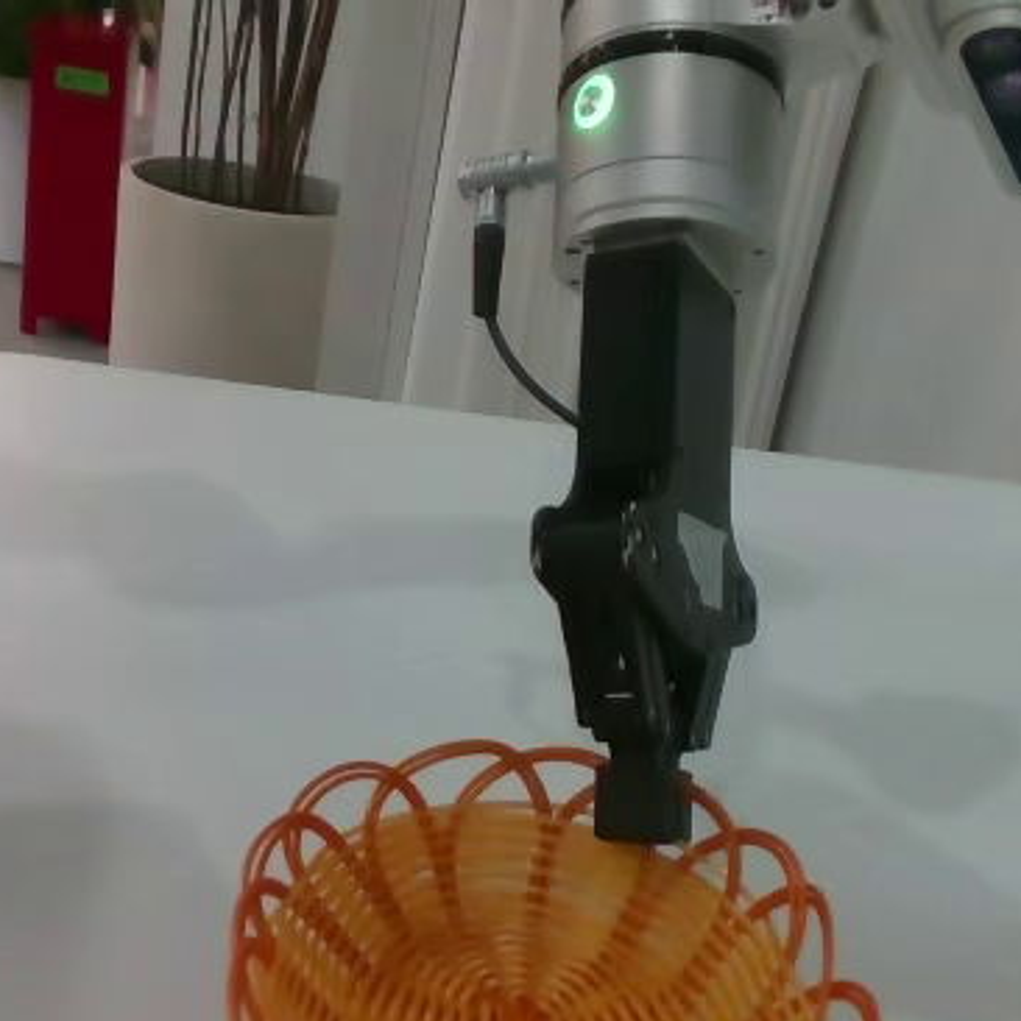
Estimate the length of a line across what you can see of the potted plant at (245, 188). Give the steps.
Real size ≈ 27.9 cm
Opposite edges: (124, 180), (335, 195)
Size in the image = √((335 - 124)² + (195 - 180)²) = 212 px
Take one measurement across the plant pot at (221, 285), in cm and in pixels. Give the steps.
Real size ≈ 27.6 cm
Opposite edges: (119, 259), (324, 286)
Size in the image = √((324 - 119)² + (286 - 259)²) = 207 px
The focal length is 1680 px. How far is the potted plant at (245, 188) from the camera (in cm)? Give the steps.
Distance = focal length × real size / size in the image = 1680 × 27.9 / 212 = 221.1 cm
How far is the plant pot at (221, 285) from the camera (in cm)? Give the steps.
Distance = focal length × real size / size in the image = 1680 × 27.6 / 207 = 224.0 cm
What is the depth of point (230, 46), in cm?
249.9
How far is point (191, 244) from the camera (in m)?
2.123
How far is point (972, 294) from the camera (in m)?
1.379
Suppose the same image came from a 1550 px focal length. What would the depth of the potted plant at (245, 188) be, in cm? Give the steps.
Distance = focal length × real size / size in the image = 1550 × 27.9 / 212 = 204.0 cm
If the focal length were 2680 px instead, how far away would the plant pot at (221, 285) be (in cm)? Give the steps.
Distance = focal length × real size / size in the image = 2680 × 27.6 / 207 = 357.3 cm
